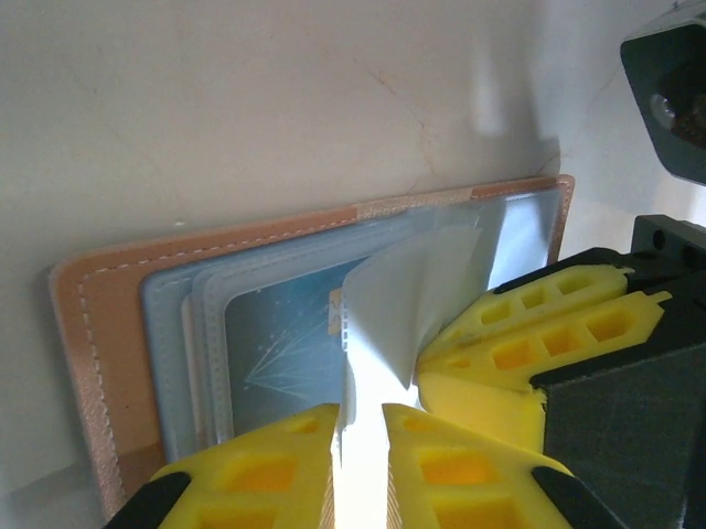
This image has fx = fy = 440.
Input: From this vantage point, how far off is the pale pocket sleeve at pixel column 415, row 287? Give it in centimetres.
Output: about 12.0 cm
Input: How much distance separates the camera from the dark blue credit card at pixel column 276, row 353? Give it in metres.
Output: about 0.095 m
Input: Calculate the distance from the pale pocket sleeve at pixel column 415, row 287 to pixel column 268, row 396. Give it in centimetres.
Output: about 4.9 cm
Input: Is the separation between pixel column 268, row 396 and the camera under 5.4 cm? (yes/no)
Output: no
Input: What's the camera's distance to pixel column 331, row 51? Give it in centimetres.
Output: about 8.6 cm
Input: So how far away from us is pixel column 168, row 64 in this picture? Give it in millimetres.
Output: about 69 mm
